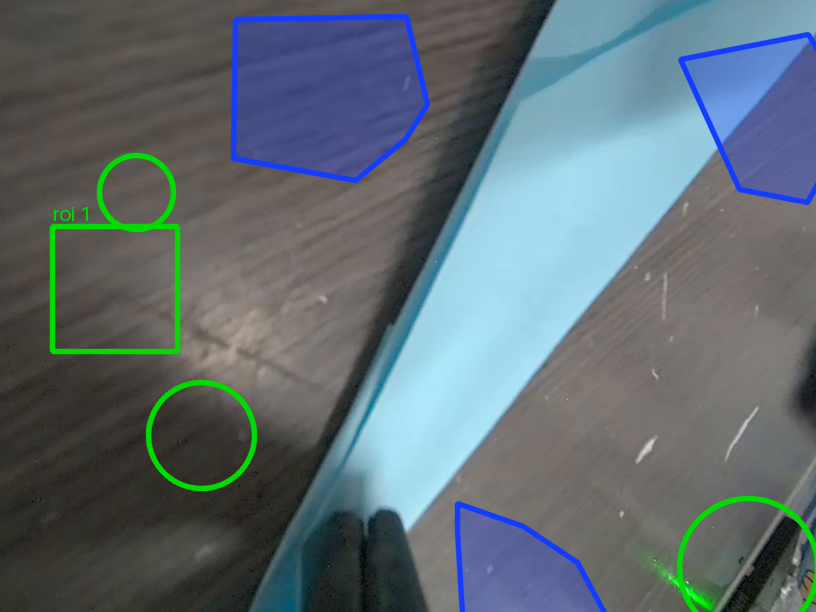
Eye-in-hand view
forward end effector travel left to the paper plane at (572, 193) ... 32mm
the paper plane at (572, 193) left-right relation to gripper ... Right
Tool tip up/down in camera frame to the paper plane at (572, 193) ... Up
